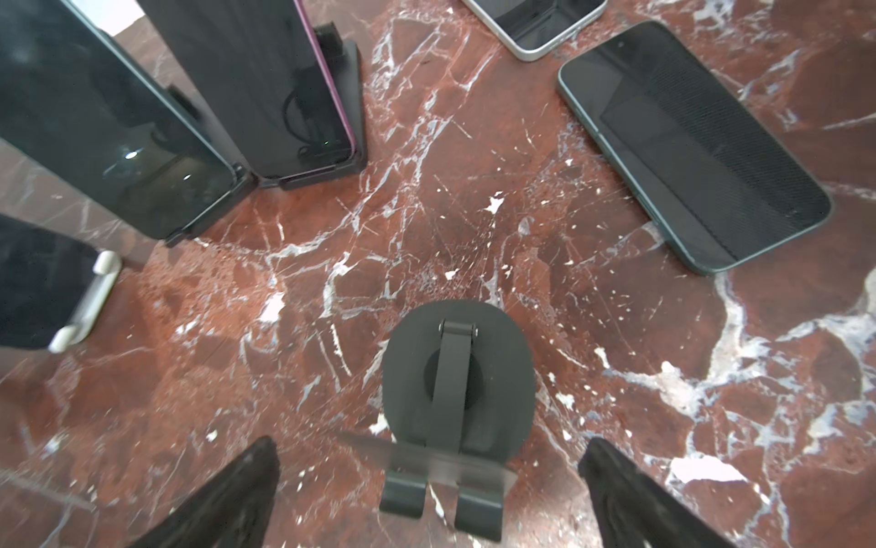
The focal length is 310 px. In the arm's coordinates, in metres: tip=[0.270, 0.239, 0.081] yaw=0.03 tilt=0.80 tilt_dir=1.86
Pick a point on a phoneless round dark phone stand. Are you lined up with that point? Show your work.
Phoneless round dark phone stand: at (457, 358)
Going straight down, the gripper lands at: (452, 426)
Gap right in the image ≈ 0.003 m
Gap up in the image ≈ 0.029 m
Image right, in the arm's axes = (cos(yaw), sin(yaw)) = (cos(0.03), sin(0.03)) = (1.000, 0.030)
Image up, in the arm's axes = (-sin(yaw), cos(yaw)) = (-0.030, 1.000)
Move = gap right × image right + gap up × image up = 0.003 × (1.000, 0.030) + 0.029 × (-0.030, 1.000) = (0.002, 0.029) m
Target = tip + move = (0.270, 0.239) + (0.002, 0.029) = (0.272, 0.268) m
Distance to move = √(0.002² + 0.029²) = 0.029 m
Lined up (within 0.02 m)? 0.029 ≥ 0.02, so no
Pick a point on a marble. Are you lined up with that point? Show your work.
Marble: at (719, 373)
Going straight down, the gripper lands at: (452, 426)
Gap right in the image ≈ 0.126 m
Gap up in the image ≈ 0.020 m
Image right, in the arm's axes = (cos(yaw), sin(yaw)) = (cos(0.03), sin(0.03)) = (1.000, 0.030)
Image up, in the arm's axes = (-sin(yaw), cos(yaw)) = (-0.030, 1.000)
Move = gap right × image right + gap up × image up = 0.126 × (1.000, 0.030) + 0.020 × (-0.030, 1.000) = (0.125, 0.024) m
Target = tip + move = (0.270, 0.239) + (0.125, 0.024) = (0.395, 0.263) m
Distance to move = √(0.125² + 0.024²) = 0.127 m
Lined up (within 0.02 m)? 0.127 ≥ 0.02, so no
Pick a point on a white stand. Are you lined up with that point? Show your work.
White stand: at (74, 332)
Going straight down, the gripper lands at: (452, 426)
Gap right in the image ≈ -0.261 m
Gap up in the image ≈ 0.050 m
Image right, in the arm's axes = (cos(yaw), sin(yaw)) = (cos(0.03), sin(0.03)) = (1.000, 0.030)
Image up, in the arm's axes = (-sin(yaw), cos(yaw)) = (-0.030, 1.000)
Move = gap right × image right + gap up × image up = -0.261 × (1.000, 0.030) + 0.050 × (-0.030, 1.000) = (-0.263, 0.042) m
Target = tip + move = (0.270, 0.239) + (-0.263, 0.042) = (0.007, 0.281) m
Distance to move = √((-0.263)² + 0.042²) = 0.266 m
Lined up (within 0.02 m)? 0.266 ≥ 0.02, so no
